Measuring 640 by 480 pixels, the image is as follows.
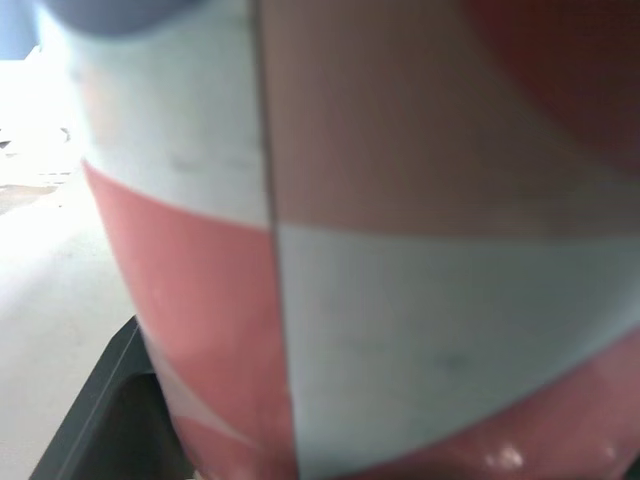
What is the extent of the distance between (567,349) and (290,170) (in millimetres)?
44

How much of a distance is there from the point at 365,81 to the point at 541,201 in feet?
0.086

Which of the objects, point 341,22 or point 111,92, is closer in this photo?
point 341,22

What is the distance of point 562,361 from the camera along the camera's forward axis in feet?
0.171

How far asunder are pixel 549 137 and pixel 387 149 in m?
0.019

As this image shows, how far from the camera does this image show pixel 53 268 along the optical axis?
0.476 feet

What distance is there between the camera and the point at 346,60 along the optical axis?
4.5 centimetres

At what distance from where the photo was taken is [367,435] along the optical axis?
0.055m

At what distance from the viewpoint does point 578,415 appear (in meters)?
0.053

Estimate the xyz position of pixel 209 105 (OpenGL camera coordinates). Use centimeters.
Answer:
(-1.5, 1.8, -5.4)

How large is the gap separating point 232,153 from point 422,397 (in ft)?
0.139

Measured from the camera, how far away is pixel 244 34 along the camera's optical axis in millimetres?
49

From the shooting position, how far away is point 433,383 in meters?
0.053

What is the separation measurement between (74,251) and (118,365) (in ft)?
0.392

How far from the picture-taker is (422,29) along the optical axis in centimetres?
4.3

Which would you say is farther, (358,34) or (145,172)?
(145,172)

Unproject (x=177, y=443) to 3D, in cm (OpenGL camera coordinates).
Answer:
(-2.4, -3.4, -6.5)

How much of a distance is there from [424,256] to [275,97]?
27mm

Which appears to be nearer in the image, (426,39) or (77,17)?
(426,39)

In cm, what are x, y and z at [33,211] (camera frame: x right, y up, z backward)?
(-12.8, 1.2, -17.4)

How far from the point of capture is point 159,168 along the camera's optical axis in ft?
0.203
